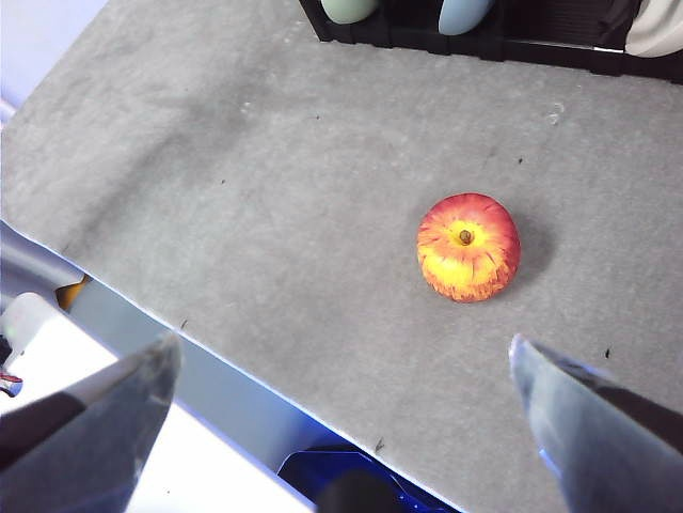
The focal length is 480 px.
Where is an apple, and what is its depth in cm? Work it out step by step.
Location: (469, 247)
Edges: (457, 195), (479, 301)
Span in the image = √((479 - 457)² + (301 - 195)²) = 108 px
Real span ≈ 7.2 cm
Depth = focal length · real span / span in the image = 480 · 7.2 / 108 = 32.0 cm
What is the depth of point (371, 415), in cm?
34.8
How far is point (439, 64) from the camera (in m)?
0.474
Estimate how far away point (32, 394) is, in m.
0.480
